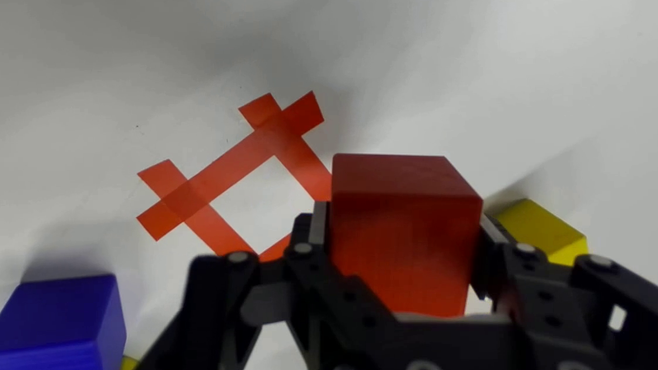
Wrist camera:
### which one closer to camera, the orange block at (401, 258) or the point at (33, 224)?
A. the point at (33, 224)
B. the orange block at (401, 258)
B

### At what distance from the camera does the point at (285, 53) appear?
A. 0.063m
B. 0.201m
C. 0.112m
B

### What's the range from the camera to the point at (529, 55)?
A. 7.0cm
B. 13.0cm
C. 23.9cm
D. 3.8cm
C

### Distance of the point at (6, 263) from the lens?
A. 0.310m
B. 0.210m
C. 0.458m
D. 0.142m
B

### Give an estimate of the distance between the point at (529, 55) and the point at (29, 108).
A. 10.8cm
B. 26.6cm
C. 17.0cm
B

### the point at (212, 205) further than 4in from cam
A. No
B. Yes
B

